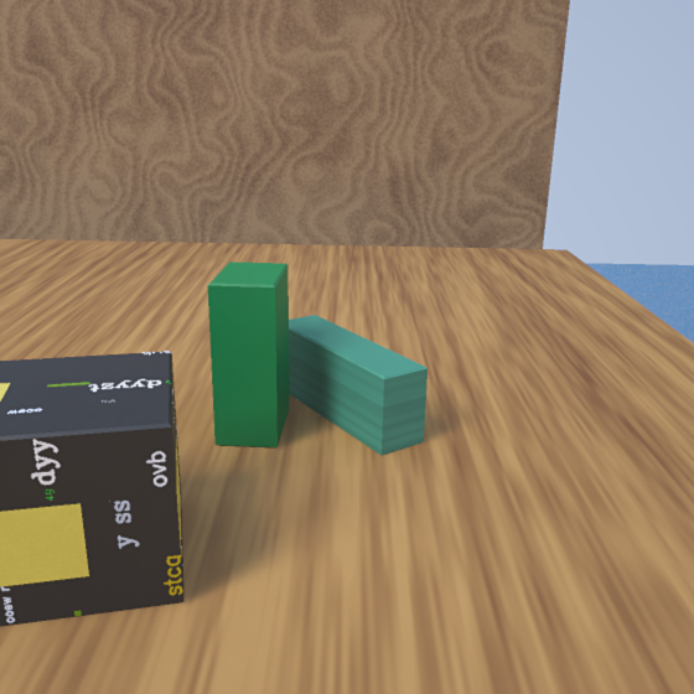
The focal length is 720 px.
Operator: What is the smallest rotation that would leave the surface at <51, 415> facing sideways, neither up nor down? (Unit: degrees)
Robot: 90
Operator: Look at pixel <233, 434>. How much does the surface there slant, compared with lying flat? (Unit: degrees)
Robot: 90
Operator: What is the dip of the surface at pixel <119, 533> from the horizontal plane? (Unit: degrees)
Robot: 90
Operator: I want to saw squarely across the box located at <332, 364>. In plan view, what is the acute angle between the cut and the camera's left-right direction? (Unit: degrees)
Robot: 35
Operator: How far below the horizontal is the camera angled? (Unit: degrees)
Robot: 20
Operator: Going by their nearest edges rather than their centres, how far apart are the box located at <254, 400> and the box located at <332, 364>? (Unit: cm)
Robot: 0.8
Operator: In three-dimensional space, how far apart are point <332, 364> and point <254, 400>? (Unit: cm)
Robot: 3.8
